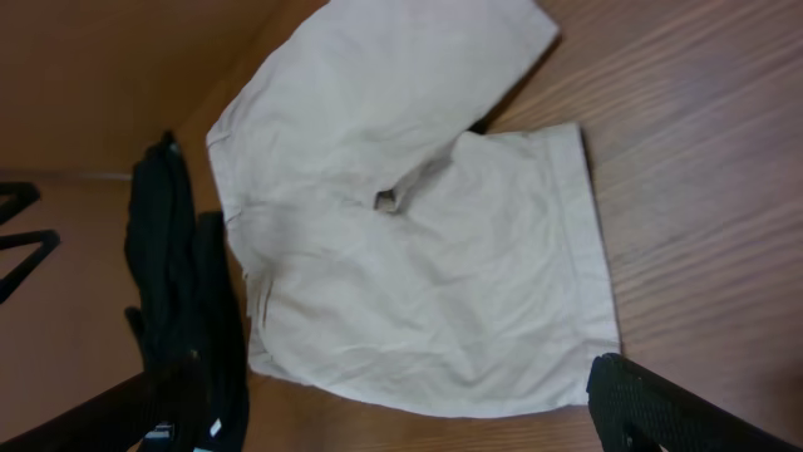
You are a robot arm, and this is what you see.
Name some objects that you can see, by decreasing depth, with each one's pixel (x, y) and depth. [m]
1. black cloth: [178, 266]; 0.765 m
2. white cloth: [390, 254]; 0.470 m

